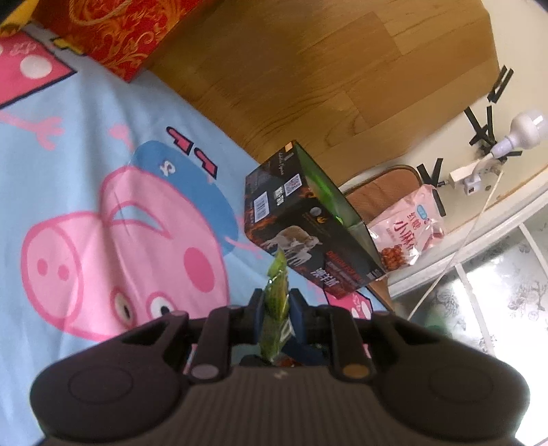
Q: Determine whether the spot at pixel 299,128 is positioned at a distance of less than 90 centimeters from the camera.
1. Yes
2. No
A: 1
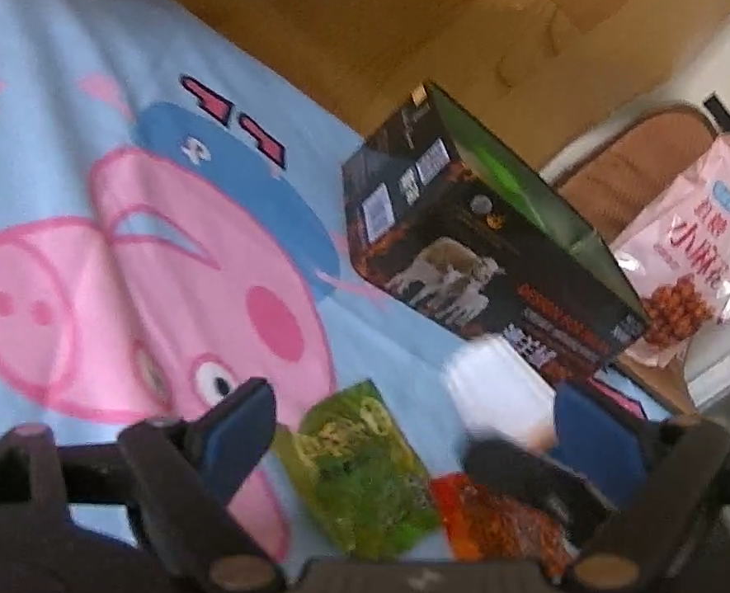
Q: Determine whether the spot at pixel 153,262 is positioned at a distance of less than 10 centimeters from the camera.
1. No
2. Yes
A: 1
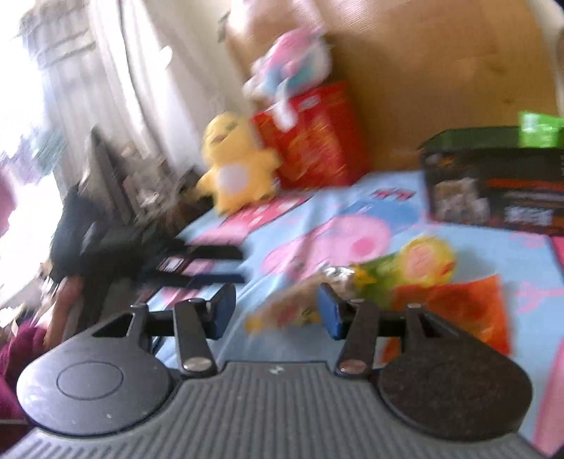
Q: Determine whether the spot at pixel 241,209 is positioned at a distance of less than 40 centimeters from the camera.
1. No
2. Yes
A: 1
